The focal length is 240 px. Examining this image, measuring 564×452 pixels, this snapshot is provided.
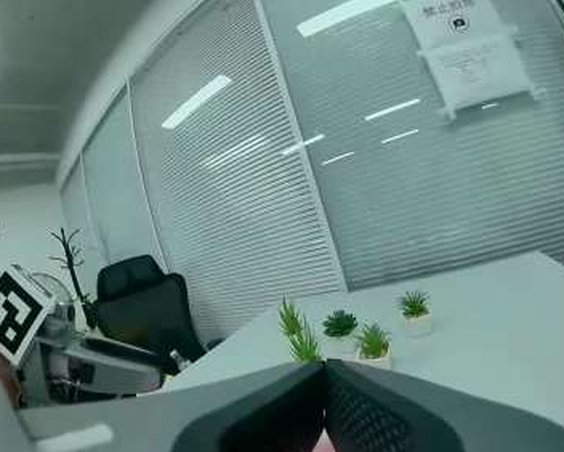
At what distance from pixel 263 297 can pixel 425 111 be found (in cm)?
101.8

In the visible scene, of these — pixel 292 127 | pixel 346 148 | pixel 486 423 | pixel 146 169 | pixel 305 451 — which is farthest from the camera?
pixel 146 169

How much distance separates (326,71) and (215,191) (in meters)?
0.727

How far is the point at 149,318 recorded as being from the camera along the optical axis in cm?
118.3

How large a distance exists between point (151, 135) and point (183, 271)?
85.6 cm

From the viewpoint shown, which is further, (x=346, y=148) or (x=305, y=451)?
(x=346, y=148)

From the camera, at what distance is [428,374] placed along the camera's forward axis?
288 mm

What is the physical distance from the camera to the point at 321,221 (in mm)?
915

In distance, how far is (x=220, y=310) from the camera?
130.8 centimetres

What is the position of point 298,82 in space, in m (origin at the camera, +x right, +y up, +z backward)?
(0.051, 0.574, -0.907)

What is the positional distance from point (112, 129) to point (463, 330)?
7.834ft

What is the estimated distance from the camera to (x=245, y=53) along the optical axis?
101.3 centimetres

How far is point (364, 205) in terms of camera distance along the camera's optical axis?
2.744 feet

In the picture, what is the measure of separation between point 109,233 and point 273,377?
238.7cm

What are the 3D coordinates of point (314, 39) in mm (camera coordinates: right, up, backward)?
(103, 751, -847)

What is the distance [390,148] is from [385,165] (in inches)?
2.50

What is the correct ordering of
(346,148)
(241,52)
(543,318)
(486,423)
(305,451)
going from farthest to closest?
(241,52) > (346,148) > (543,318) > (305,451) > (486,423)

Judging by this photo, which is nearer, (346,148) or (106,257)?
(346,148)

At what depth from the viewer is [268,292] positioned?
1107mm

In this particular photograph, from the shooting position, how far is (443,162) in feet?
2.226

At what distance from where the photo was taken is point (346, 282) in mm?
904

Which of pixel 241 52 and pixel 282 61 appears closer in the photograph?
pixel 282 61

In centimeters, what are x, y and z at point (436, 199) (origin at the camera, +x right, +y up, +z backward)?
(50.9, 9.7, -70.3)
